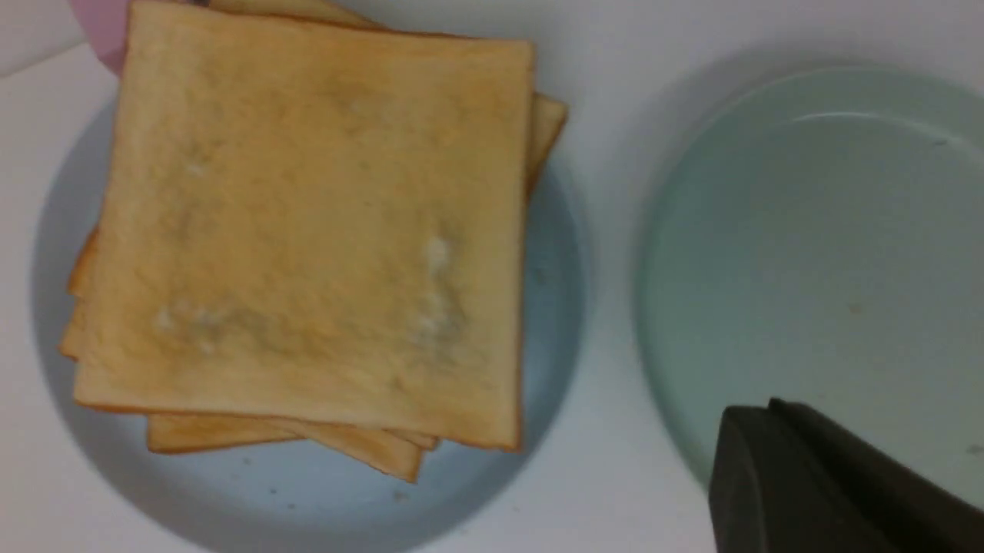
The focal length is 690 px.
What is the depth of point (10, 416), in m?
0.251
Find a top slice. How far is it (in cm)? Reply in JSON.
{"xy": [307, 230], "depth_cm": 21.4}
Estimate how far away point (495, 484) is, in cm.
25.3
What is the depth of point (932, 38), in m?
0.302
